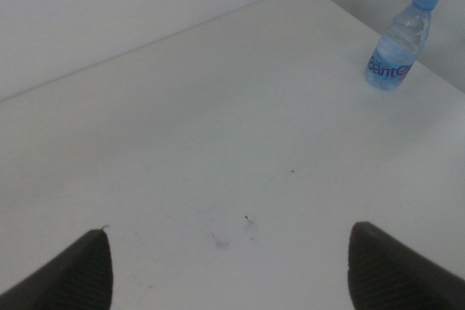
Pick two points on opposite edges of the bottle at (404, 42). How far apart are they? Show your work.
Physical span ~ 6.2 cm
Endpoints: (386, 31), (420, 52)
Span in pixels = sqrt((420 - 386)**2 + (52 - 31)**2) = 40 px
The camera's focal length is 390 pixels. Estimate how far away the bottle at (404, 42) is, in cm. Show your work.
Distance = focal length * physical span / span in pixels = 390 * 6.2 / 40 = 60.5 cm
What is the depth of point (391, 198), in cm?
54.6
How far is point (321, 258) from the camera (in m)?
0.485
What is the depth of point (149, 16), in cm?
66.7
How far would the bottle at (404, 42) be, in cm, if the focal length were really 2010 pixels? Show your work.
Distance = focal length * physical span / span in pixels = 2010 * 6.2 / 40 = 311.6 cm
